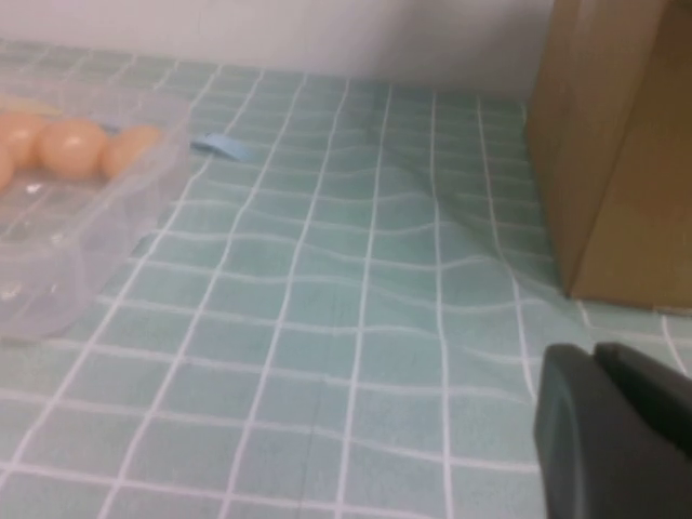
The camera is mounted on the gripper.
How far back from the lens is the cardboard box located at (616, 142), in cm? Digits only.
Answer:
35.6
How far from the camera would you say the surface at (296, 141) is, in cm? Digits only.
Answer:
58.5
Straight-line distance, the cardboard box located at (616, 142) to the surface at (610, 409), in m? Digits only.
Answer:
0.305
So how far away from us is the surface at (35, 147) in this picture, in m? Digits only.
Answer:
0.465
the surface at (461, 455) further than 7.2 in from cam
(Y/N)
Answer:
Y
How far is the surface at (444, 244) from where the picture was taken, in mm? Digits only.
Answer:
451
